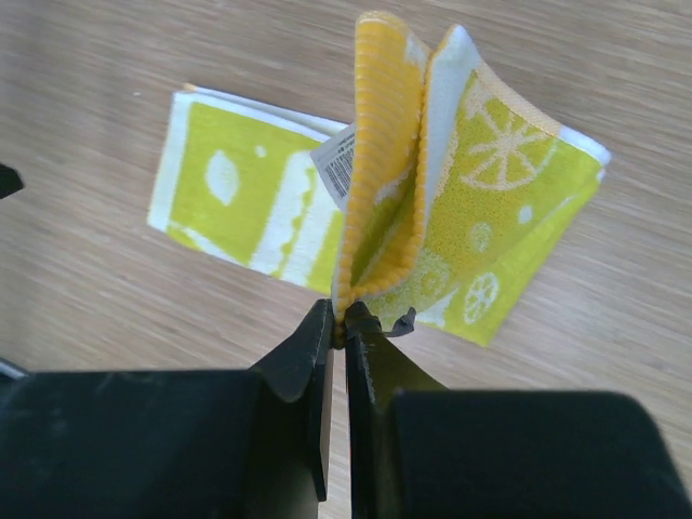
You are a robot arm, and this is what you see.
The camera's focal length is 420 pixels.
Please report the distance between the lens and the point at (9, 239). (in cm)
About 39.8 cm.

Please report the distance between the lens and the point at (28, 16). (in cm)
About 34.7 cm.

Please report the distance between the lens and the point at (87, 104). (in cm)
About 35.0 cm.

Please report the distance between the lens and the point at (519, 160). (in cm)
About 21.0 cm.

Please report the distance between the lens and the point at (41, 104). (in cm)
About 36.0 cm.

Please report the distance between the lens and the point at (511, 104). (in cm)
About 20.1 cm.

